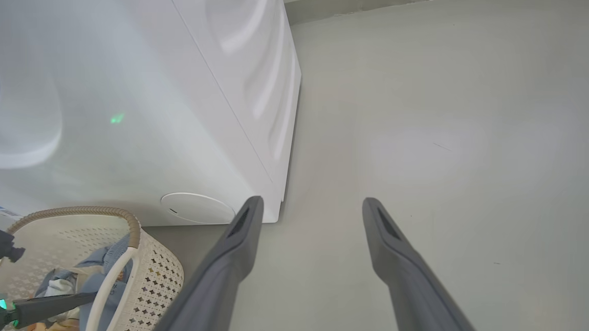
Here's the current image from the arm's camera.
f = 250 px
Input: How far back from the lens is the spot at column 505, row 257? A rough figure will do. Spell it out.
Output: Twelve inches.
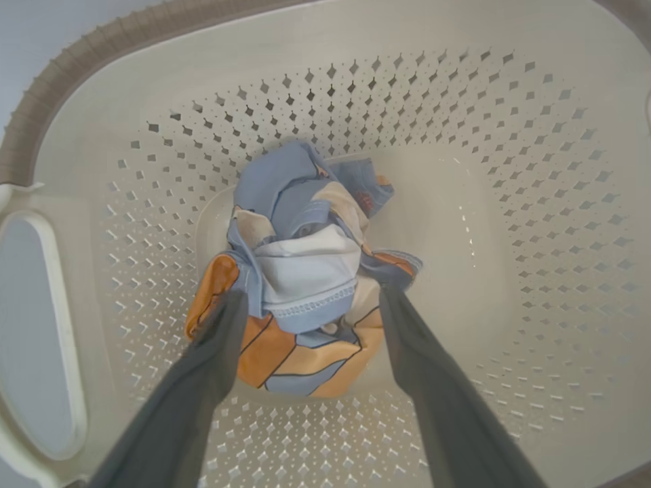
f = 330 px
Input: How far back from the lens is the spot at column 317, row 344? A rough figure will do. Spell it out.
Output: Seven inches.
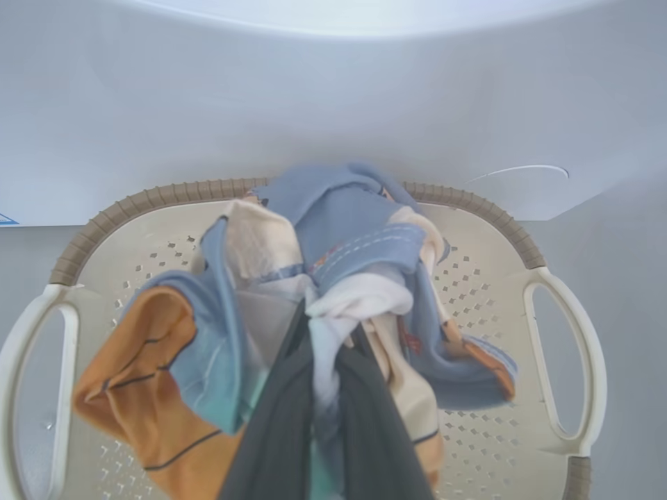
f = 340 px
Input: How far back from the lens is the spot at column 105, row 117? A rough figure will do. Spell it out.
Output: Six inches.
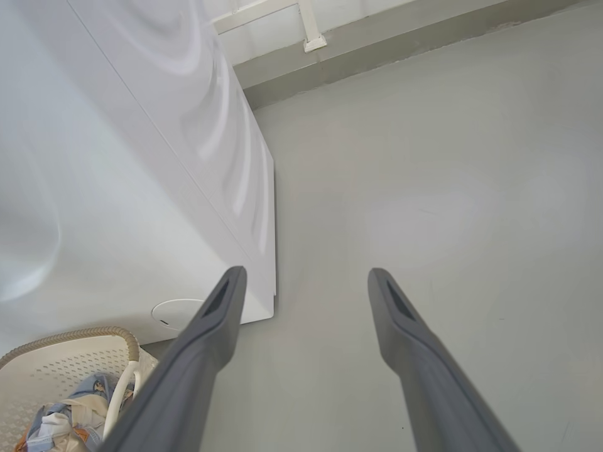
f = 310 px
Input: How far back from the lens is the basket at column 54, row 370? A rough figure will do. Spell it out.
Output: Eighteen inches.
